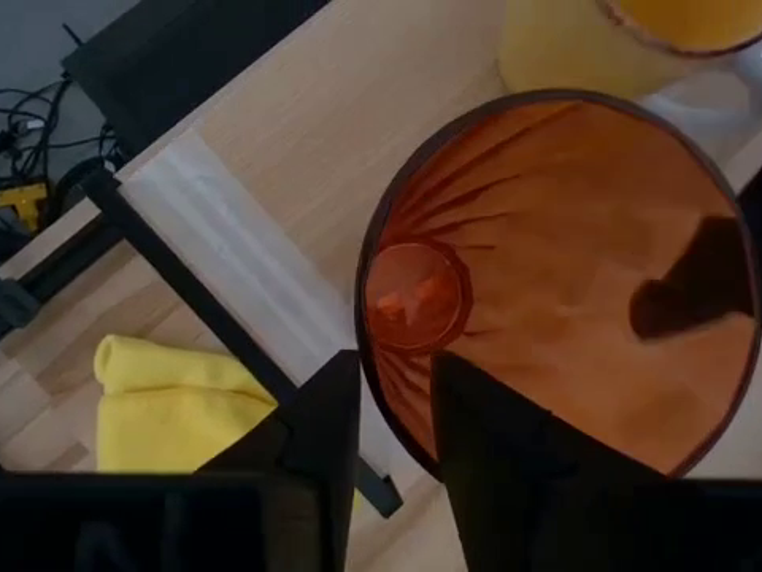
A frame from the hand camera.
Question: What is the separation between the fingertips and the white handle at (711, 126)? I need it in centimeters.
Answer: Approximately 20.6 centimeters.

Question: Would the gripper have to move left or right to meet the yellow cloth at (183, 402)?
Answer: I'm going with left.

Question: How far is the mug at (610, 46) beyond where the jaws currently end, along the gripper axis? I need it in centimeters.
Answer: About 9.7 centimeters along the axis.

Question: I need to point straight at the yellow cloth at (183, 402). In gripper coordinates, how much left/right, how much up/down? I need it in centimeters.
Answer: Shift 13.5 centimeters to the left and 14.3 centimeters down.

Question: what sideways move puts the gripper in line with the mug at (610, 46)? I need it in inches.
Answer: 3.0 inches to the right.

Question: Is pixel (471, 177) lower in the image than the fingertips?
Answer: No.

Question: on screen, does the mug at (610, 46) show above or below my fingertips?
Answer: In the photo, the mug at (610, 46) is above the fingertips.

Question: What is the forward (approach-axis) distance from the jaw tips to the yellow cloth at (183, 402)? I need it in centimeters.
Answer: Looks like 21.9 centimeters.

